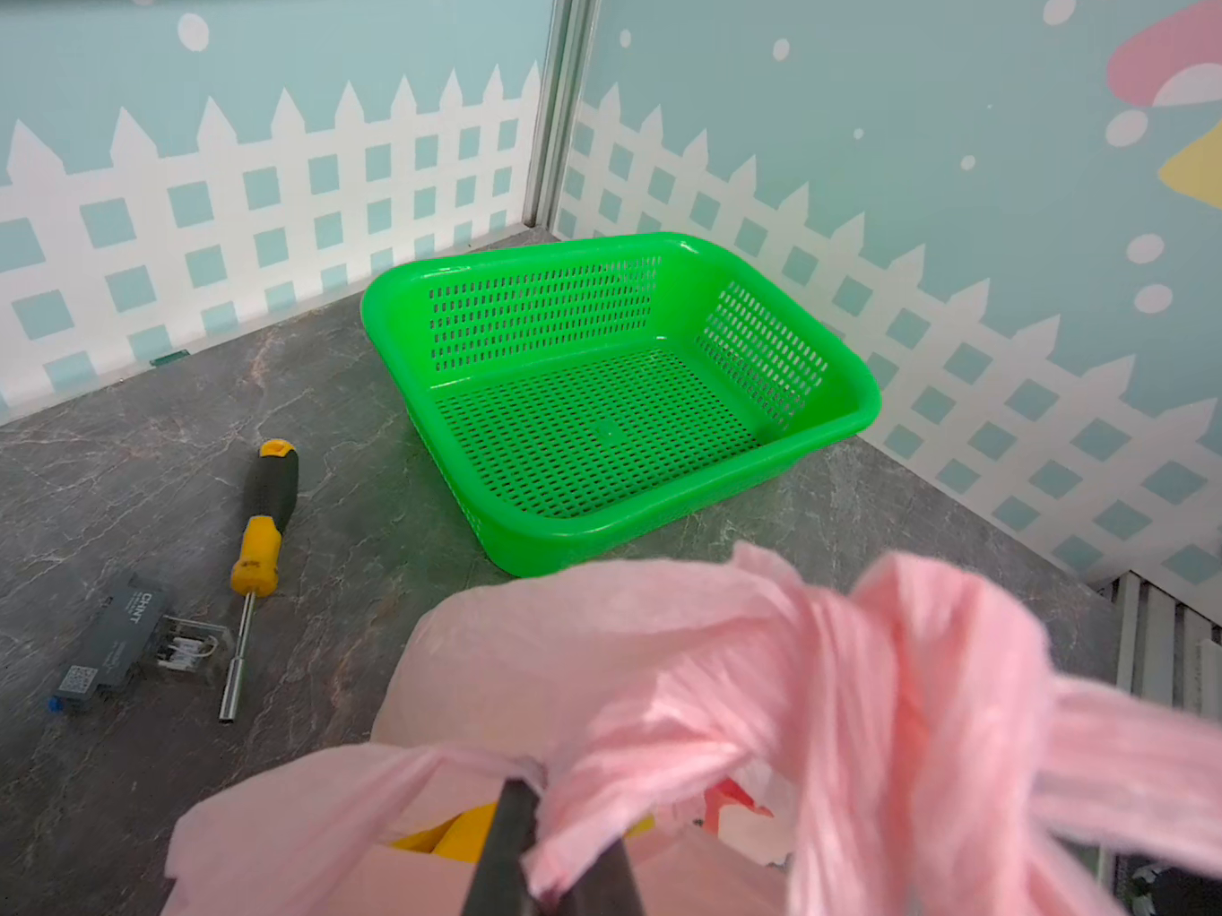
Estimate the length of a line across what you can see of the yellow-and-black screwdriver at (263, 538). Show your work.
Physical size ~ 17.6 cm
Opposite edges: (232, 721), (280, 440)
Size in pixels = sqrt((280 - 232)**2 + (721 - 440)**2) = 285 px
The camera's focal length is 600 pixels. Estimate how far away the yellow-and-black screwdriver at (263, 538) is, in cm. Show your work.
Distance from the camera = focal length * physical size / size in pixels = 600 * 17.6 / 285 = 37.1 cm
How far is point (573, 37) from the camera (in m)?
0.665
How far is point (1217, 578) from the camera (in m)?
0.519
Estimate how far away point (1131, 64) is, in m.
0.421
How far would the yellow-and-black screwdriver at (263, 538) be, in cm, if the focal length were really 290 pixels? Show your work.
Distance from the camera = focal length * physical size / size in pixels = 290 * 17.6 / 285 = 17.9 cm
